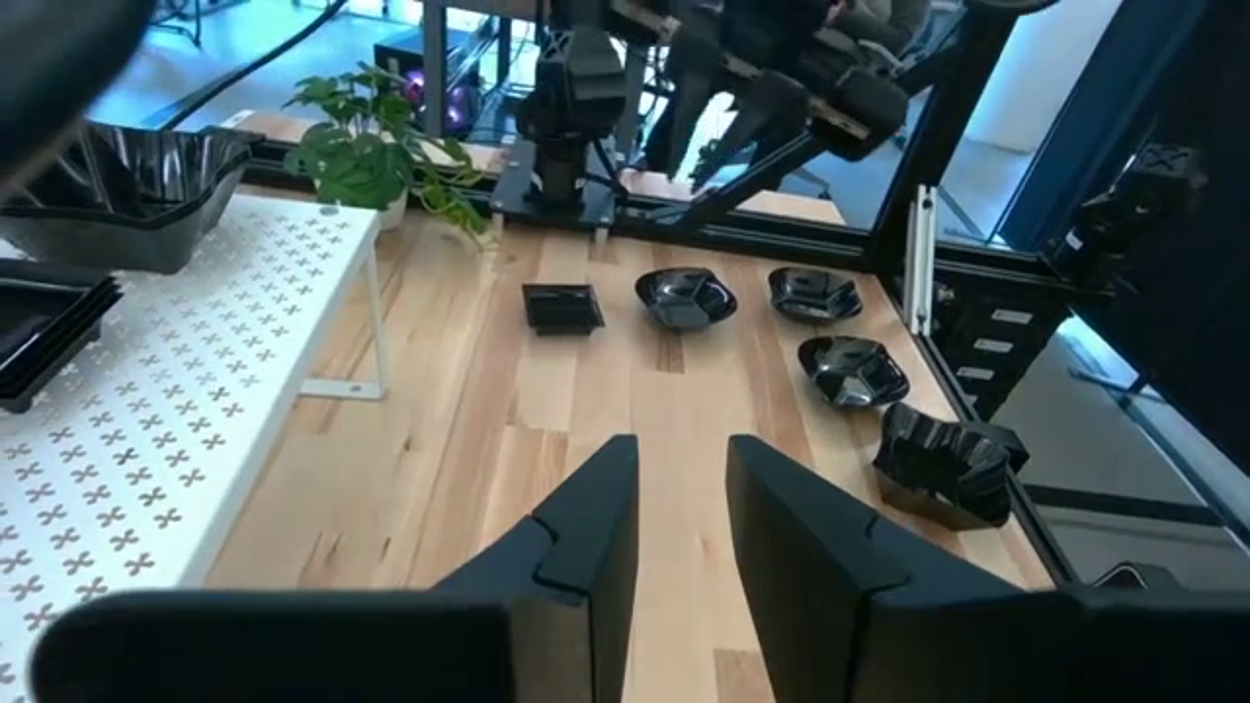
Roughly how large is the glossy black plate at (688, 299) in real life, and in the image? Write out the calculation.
Real size ≈ 8.1 cm
Edge pixels: (641, 299), (735, 299)
Size in pixels = 735 - 641 = 94 px
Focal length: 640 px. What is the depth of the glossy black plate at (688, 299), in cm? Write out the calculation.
Distance = focal length × real size / size in pixels = 640 × 8.1 / 94 = 55.1 cm
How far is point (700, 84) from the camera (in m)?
0.361
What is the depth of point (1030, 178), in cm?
272.7
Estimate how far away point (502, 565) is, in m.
0.063
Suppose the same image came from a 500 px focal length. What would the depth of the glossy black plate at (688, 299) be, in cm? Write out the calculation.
Distance = focal length × real size / size in pixels = 500 × 8.1 / 94 = 43.1 cm
